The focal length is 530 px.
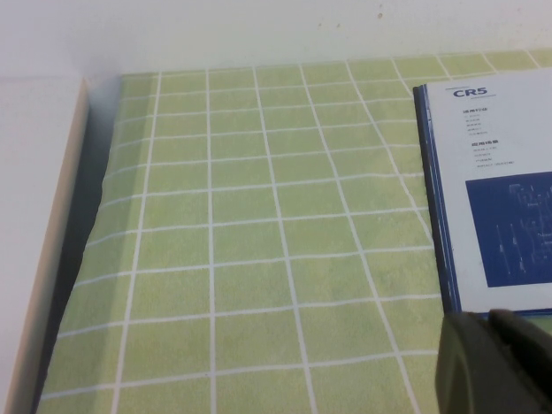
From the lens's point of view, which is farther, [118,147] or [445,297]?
[118,147]

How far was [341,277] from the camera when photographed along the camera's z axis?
351 mm

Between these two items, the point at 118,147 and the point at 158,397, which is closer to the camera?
the point at 158,397

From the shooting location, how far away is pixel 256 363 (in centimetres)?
30.0

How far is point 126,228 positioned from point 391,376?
0.213 meters

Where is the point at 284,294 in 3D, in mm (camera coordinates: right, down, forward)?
(5, 56, 340)

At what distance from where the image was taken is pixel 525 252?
0.360 metres

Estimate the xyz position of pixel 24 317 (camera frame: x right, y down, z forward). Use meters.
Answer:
(-0.155, 0.068, 0.330)

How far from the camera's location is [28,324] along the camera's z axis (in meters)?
0.332

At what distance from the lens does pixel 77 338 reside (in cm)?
31.5

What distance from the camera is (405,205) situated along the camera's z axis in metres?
0.409

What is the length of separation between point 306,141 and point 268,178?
6.5 centimetres

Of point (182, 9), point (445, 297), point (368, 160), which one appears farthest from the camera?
point (182, 9)

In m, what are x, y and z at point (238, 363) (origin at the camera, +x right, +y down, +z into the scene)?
(-0.021, 0.088, 0.301)

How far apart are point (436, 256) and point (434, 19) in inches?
13.60

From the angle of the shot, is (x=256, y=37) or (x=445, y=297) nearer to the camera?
(x=445, y=297)

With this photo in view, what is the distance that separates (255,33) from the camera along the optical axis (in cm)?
58.9

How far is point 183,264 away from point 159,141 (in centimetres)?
16.7

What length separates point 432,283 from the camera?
0.346 m

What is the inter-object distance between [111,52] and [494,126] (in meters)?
0.398

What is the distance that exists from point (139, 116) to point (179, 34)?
0.115 m

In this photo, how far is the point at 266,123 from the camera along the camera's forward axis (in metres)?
0.510

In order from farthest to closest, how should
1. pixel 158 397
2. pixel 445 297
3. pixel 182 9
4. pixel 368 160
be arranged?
1. pixel 182 9
2. pixel 368 160
3. pixel 445 297
4. pixel 158 397
